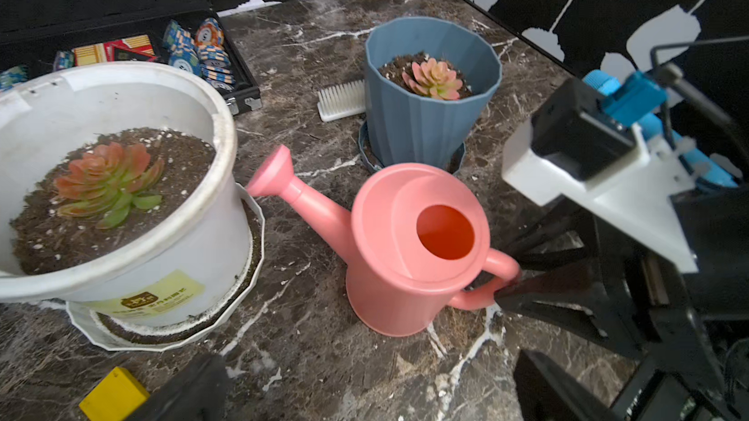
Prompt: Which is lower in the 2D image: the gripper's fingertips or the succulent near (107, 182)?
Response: The gripper's fingertips

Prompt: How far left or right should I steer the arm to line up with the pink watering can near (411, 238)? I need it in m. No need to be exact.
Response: Right by 0.03 meters

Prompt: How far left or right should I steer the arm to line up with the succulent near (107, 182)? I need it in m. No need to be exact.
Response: Left by 0.18 meters

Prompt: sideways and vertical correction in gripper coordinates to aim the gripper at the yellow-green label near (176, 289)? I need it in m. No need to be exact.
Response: Left by 0.14 meters and down by 0.06 meters

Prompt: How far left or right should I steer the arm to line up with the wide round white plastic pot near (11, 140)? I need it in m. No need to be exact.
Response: Left by 0.24 meters

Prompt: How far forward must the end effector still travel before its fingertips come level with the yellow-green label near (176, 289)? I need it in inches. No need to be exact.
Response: Approx. 4 inches

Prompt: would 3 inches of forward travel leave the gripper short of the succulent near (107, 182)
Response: Yes

